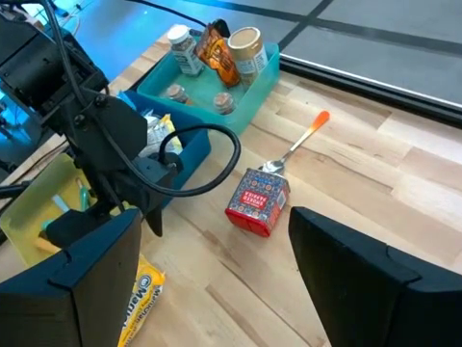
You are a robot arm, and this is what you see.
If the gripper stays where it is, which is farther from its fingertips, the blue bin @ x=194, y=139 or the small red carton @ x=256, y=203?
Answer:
the blue bin
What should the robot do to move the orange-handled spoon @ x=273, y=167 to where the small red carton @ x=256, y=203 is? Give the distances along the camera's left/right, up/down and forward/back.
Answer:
left: 40 mm, then down: 52 mm, then back: 61 mm
